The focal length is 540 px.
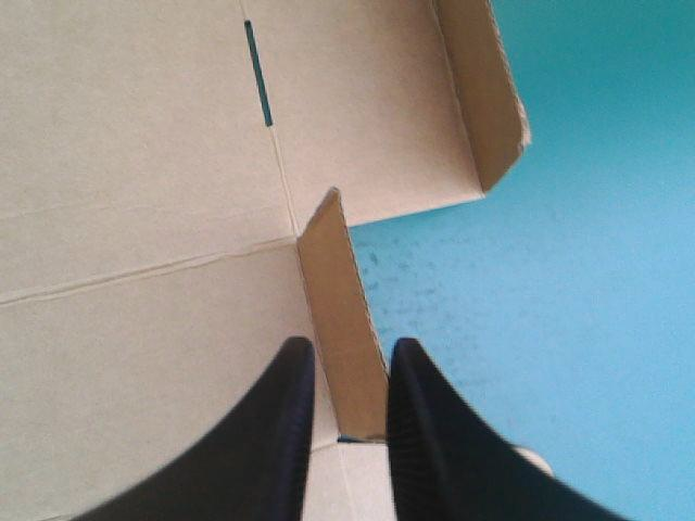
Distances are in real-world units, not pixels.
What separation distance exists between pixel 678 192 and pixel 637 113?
0.05 m

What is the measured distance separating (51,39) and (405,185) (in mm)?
188

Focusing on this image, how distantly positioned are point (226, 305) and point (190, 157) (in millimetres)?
75

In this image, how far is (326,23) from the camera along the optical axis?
0.28m

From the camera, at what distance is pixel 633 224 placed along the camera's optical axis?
11.46 inches

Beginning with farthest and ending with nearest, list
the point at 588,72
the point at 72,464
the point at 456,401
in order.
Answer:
the point at 588,72 → the point at 72,464 → the point at 456,401

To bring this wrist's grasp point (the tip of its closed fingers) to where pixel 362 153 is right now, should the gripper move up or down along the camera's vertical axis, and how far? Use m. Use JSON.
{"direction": "up", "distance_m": 0.074}

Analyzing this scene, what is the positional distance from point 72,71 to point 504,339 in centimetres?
25.1

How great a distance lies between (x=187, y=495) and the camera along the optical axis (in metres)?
0.06

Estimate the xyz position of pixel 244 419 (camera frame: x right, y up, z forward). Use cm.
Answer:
(-1.6, -2.9, 8.4)

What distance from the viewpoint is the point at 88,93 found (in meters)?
0.26

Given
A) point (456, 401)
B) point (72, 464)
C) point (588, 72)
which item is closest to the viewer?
point (456, 401)

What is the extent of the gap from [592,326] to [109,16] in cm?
29.1

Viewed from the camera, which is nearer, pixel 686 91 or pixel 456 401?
pixel 456 401

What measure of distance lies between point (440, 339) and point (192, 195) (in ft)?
0.46

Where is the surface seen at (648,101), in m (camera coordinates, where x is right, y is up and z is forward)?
(0.171, 0.076, 0.306)

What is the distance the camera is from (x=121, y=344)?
247 mm

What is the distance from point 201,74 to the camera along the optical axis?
0.27 metres

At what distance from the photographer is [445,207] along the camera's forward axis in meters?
0.28

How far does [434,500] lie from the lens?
0.07 m

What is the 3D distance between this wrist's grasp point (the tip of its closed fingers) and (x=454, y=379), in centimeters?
15.8

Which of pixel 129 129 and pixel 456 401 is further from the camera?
pixel 129 129

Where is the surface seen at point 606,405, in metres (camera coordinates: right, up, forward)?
(0.133, -0.087, 0.276)

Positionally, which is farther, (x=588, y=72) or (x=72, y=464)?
(x=588, y=72)

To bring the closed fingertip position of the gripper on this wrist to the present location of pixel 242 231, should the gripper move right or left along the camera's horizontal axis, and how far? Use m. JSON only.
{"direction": "left", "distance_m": 0.052}

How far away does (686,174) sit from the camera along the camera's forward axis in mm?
300

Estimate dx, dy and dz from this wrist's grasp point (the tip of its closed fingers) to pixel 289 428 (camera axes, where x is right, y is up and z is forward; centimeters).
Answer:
(-1.0, 0.3, -4.0)
